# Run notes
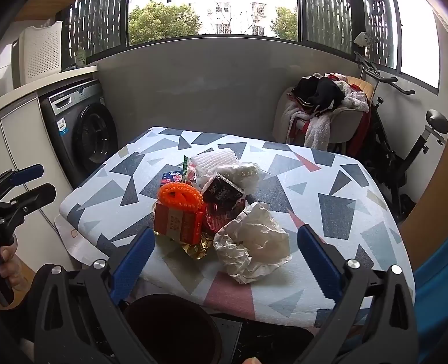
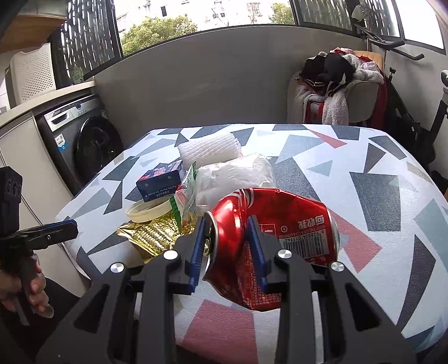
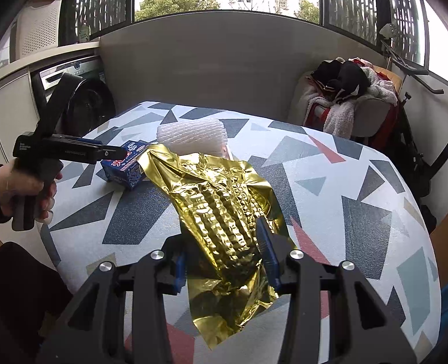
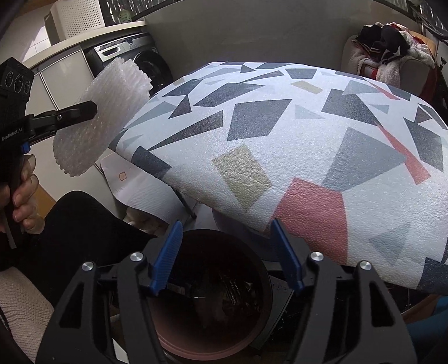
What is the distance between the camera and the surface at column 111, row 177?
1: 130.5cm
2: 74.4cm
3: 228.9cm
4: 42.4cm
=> 2
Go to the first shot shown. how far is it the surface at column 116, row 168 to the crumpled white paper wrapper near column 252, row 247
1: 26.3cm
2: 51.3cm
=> 2
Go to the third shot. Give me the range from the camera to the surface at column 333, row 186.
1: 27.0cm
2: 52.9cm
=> 1
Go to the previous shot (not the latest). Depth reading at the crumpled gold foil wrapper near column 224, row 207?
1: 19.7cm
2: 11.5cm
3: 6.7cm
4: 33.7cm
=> 2
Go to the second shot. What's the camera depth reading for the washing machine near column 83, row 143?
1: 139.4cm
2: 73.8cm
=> 2
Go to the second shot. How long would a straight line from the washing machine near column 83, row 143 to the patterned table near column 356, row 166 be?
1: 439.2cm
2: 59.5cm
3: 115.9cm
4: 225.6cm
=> 3
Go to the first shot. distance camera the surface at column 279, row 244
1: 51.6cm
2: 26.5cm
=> 2
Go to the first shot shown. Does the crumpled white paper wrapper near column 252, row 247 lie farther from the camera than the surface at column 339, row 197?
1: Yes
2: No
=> 2
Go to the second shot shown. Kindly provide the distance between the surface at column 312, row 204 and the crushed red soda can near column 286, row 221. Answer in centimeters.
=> 2.3cm
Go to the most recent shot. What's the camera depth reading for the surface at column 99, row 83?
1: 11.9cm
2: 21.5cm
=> 1
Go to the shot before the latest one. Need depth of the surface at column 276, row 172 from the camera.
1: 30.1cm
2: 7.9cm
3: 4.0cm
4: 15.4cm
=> 1
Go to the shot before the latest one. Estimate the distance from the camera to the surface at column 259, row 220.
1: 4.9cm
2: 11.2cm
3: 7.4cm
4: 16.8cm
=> 2
